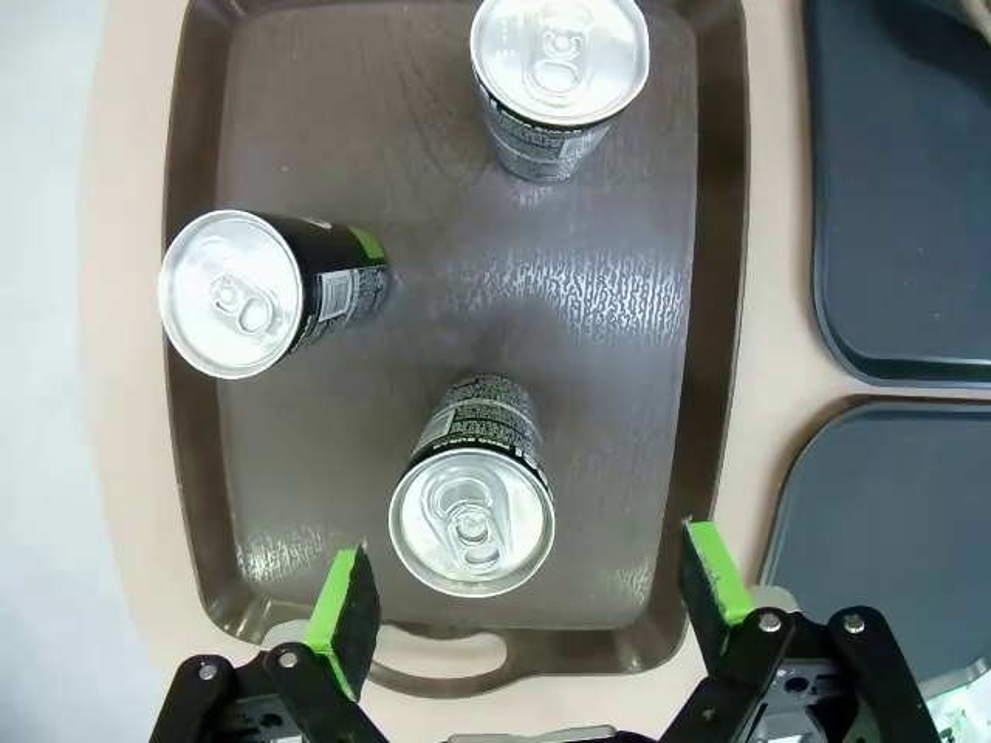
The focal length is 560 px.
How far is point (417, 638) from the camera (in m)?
0.32
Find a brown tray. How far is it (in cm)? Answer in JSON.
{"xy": [335, 112], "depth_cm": 24.5}
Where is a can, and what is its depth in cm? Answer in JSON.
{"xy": [473, 503], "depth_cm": 16.8}
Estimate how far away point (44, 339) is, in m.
0.28
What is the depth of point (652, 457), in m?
0.29
